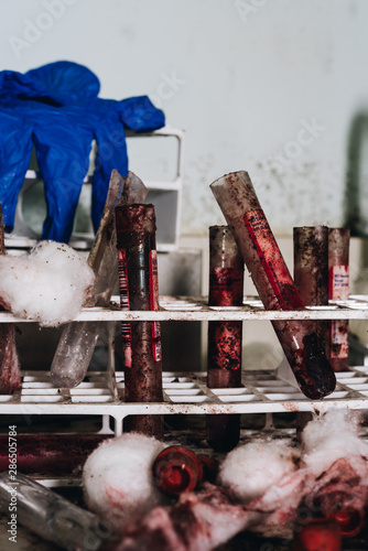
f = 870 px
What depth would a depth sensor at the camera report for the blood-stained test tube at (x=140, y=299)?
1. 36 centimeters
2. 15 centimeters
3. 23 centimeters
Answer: 1. 36 centimeters
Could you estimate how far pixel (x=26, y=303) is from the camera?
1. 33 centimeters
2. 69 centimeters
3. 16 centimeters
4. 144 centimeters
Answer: 1. 33 centimeters
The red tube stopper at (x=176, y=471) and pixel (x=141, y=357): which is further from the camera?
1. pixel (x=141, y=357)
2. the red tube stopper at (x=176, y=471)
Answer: 1. pixel (x=141, y=357)
